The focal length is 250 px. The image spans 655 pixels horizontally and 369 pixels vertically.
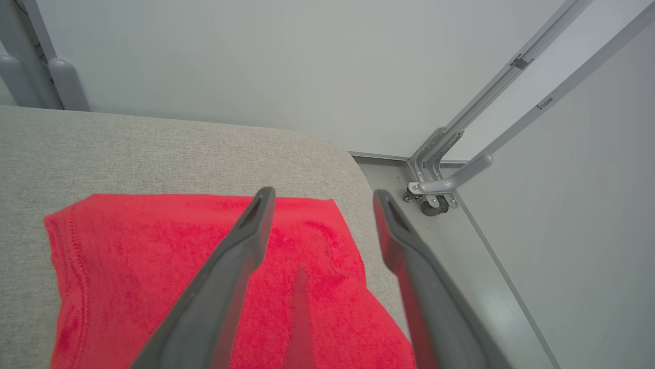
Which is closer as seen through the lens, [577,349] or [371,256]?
[371,256]

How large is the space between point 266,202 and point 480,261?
86.7 cm

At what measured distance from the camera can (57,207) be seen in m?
0.186

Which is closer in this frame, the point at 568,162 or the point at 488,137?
the point at 568,162

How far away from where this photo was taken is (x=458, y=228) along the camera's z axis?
0.838 meters

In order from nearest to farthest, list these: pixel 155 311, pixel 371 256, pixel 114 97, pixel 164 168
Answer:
1. pixel 155 311
2. pixel 164 168
3. pixel 371 256
4. pixel 114 97

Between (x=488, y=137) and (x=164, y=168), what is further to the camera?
(x=488, y=137)

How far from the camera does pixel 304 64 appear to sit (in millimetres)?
554

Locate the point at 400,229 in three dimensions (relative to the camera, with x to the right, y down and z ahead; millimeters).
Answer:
(24, 16, 83)

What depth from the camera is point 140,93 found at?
20.36 inches

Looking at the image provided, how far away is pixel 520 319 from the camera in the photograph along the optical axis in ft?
2.127

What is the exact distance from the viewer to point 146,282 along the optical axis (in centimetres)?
14.1

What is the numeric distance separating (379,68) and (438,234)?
1.751 feet

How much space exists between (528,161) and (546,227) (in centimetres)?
19.2

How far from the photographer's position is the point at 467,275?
732 mm

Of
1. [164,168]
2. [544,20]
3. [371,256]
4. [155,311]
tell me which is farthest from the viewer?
[544,20]

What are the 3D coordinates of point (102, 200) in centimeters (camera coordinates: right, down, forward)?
(-14.5, 1.3, 15.8)

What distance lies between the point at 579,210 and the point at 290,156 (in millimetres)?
724

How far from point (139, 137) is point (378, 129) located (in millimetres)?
632

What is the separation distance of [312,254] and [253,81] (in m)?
0.476

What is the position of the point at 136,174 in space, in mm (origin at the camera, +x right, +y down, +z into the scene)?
(-177, -6, 230)

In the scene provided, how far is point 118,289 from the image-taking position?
5.38 inches

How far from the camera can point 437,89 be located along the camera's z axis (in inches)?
27.83
